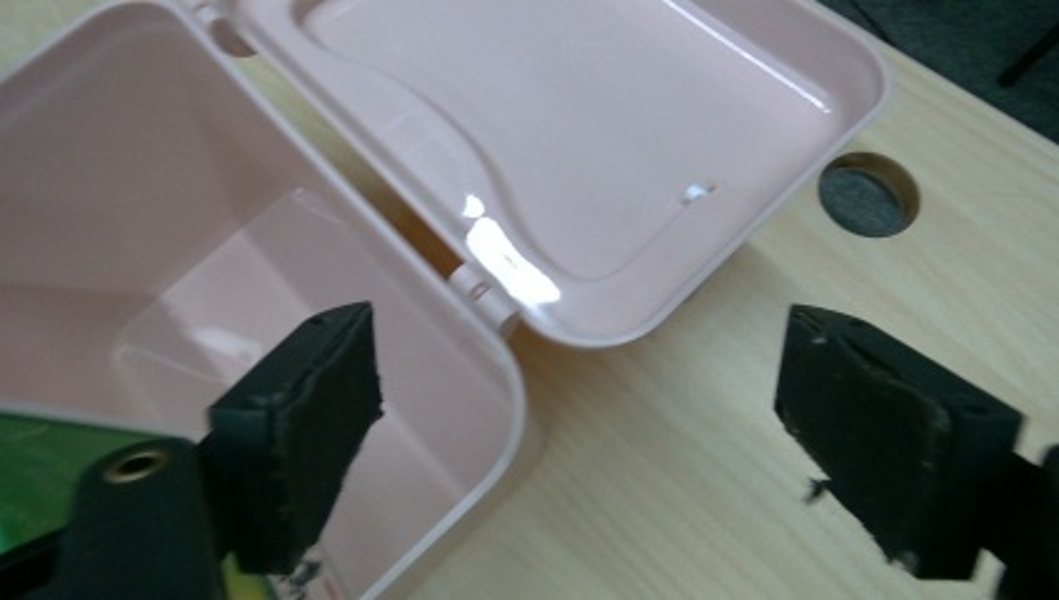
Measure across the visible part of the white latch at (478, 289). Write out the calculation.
Actual size ≈ 2.1 cm
Edges: (457, 269), (514, 325)
Apparent size = √((514 − 457)² + (325 − 269)²) = 80 px
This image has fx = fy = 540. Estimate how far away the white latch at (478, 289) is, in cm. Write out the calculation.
Distance from the camera = focal length × actual size / apparent size = 540 × 2.1 / 80 = 14.2 cm
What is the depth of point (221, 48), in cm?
19.4
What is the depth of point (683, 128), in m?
0.195
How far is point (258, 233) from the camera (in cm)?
30.3
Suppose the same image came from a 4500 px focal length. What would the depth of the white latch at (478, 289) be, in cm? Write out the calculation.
Distance from the camera = focal length × actual size / apparent size = 4500 × 2.1 / 80 = 118.1 cm
